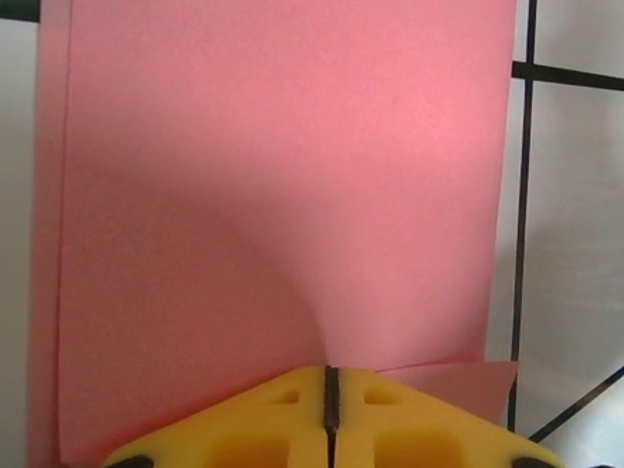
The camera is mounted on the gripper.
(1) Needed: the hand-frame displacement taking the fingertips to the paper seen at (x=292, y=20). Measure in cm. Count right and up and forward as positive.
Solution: -1, 6, 2
